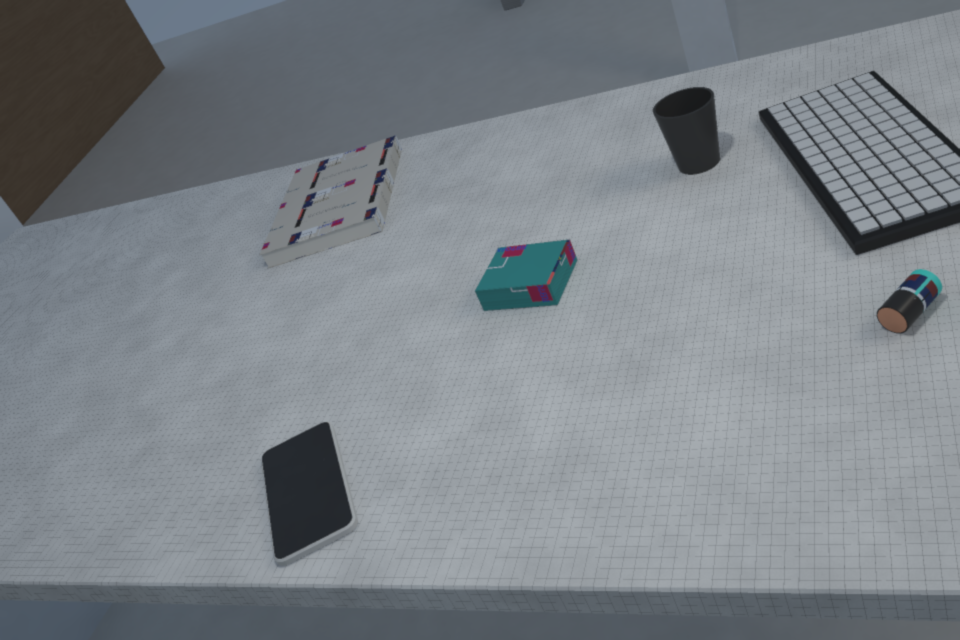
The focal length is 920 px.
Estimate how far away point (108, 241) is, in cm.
152.9
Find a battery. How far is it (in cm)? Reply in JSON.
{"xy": [909, 301], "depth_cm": 69.8}
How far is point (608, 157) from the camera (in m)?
1.11
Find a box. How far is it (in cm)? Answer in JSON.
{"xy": [527, 275], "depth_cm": 91.7}
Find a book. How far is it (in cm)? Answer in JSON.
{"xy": [334, 202], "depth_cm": 125.1}
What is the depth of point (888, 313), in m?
0.70
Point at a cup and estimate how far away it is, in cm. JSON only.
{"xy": [690, 129], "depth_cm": 96.7}
